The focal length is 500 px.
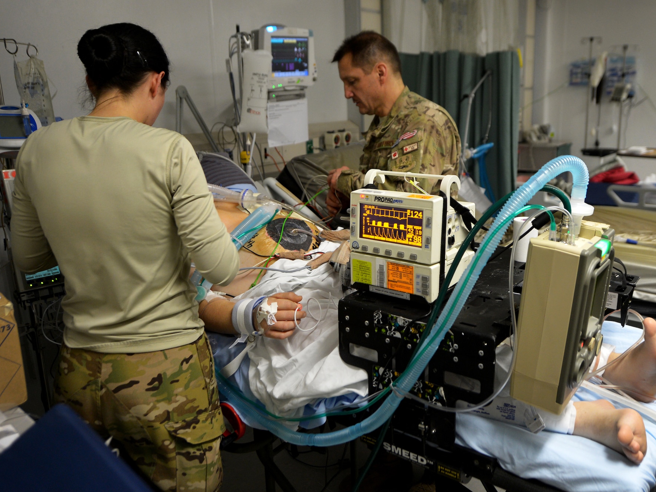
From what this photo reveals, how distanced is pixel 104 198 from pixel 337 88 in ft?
11.0

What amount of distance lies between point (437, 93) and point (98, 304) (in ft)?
12.0

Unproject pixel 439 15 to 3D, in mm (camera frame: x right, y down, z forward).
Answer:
(902, -1865, 4056)

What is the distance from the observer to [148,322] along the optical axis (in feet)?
3.96

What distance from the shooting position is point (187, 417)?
4.15 feet

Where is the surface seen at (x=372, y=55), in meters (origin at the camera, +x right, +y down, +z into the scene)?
(0.21, -0.89, 2.34)

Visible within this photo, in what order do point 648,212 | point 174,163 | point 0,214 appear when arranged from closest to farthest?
point 174,163 → point 0,214 → point 648,212

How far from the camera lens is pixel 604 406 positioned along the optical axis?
3.86ft

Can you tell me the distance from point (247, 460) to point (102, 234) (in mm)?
1560

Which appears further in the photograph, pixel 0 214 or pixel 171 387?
pixel 0 214

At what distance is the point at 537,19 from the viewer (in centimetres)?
576

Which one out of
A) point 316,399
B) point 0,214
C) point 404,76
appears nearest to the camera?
point 316,399

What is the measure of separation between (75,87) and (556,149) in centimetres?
474

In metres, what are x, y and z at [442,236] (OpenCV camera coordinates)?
(0.26, -0.02, 1.15)

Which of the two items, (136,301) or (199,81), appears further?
(199,81)

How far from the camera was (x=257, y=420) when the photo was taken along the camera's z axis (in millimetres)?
1468

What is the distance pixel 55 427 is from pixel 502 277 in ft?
3.68

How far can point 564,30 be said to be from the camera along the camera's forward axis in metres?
5.70

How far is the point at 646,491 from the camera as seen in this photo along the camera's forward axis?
1.03m

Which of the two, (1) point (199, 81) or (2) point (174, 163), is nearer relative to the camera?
(2) point (174, 163)

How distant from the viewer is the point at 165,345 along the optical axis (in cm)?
122

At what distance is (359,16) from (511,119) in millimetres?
1449

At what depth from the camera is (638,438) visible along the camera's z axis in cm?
106
